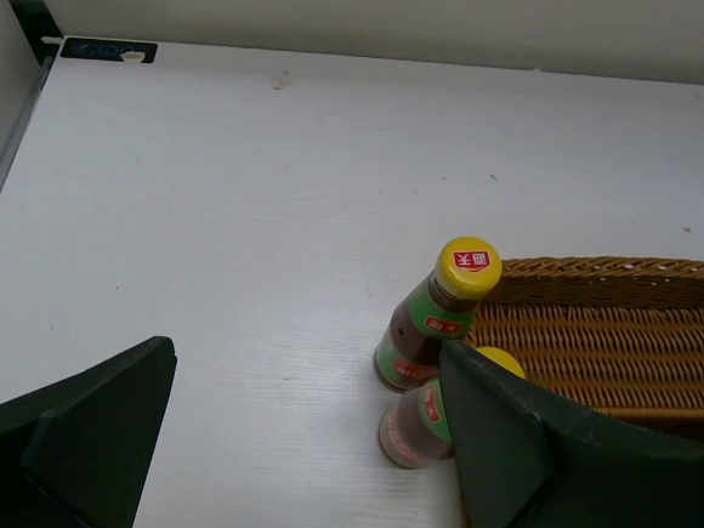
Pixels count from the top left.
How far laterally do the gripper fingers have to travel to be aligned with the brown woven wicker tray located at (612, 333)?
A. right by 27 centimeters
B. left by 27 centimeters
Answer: A. right by 27 centimeters
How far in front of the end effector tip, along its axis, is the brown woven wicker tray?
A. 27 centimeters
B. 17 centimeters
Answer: B. 17 centimeters
